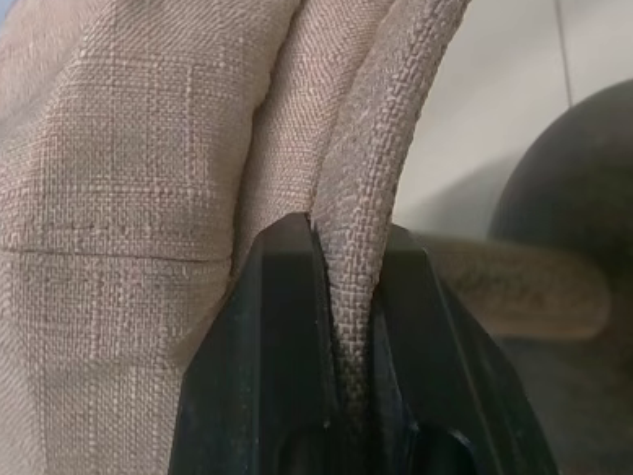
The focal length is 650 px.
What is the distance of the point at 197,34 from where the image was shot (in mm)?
108

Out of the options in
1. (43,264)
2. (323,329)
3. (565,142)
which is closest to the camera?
(323,329)

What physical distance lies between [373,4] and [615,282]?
155 mm

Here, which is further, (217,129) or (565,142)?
(565,142)

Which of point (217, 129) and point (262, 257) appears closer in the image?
point (262, 257)

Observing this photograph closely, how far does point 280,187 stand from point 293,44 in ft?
0.090

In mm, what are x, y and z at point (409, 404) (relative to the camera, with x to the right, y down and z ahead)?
(9, 16, 63)

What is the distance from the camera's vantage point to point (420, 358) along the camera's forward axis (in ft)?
0.217

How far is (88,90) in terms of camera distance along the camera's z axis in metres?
0.099

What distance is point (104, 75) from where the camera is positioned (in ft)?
0.328

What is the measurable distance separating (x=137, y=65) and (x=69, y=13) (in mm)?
17

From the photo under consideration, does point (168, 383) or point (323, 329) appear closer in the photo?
point (323, 329)

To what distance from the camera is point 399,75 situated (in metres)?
0.076

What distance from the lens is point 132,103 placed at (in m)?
0.101

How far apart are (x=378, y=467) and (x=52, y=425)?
58 millimetres

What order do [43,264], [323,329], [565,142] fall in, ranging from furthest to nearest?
[565,142]
[43,264]
[323,329]

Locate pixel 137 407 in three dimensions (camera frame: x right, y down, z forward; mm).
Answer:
(-28, 26, 101)

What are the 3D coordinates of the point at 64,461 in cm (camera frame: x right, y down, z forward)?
(-4.0, 3.5, 10.2)

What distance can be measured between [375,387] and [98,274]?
0.162ft

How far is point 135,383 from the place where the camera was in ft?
0.329

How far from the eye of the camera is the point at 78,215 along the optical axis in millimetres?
96

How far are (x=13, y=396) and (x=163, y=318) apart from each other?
0.091 feet

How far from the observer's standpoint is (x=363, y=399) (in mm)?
70
